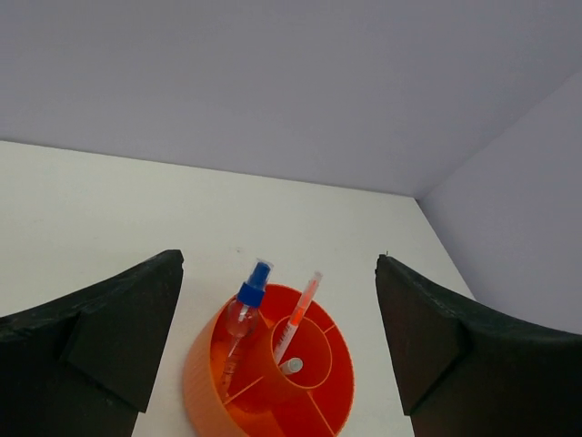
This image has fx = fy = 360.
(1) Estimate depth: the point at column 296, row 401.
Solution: approx. 0.323 metres
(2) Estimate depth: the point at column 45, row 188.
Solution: approx. 0.387 metres
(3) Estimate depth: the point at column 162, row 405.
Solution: approx. 0.327 metres
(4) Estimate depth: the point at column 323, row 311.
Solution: approx. 0.377 metres
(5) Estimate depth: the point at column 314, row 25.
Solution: approx. 0.399 metres
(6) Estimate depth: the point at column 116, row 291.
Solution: approx. 0.099 metres
